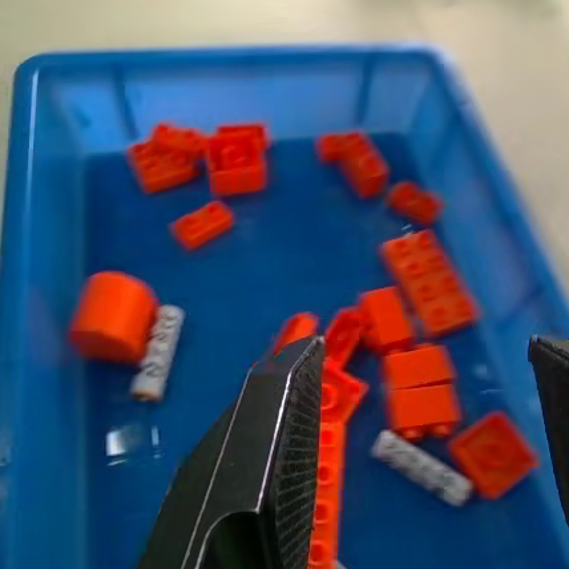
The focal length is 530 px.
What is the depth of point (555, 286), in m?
0.237
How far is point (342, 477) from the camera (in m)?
0.235
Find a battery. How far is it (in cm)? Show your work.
Location: (422, 467)
Edges: (375, 439), (469, 497)
Span in pixels = √((469 - 375)² + (497 - 439)²) = 110 px
Actual span ≈ 4.9 cm
Depth = focal length · actual span / span in pixels = 530 · 4.9 / 110 = 23.6 cm
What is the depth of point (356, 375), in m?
0.262
